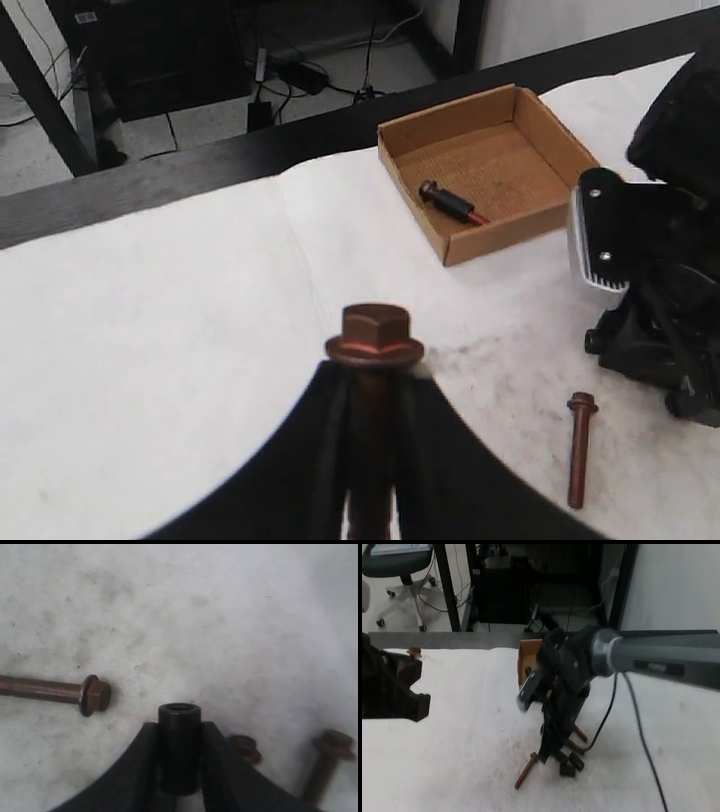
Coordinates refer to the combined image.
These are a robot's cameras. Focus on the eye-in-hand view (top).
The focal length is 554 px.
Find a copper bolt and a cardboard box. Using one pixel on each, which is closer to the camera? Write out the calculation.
Copper bolt: at (374, 338), depth ≈ 10.8 cm
Cardboard box: at (529, 119), depth ≈ 56.2 cm
Compare the depths: 10.8 < 56.2
Closer: copper bolt
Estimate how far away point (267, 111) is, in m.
1.705
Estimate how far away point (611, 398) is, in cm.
40.4
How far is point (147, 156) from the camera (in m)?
1.639
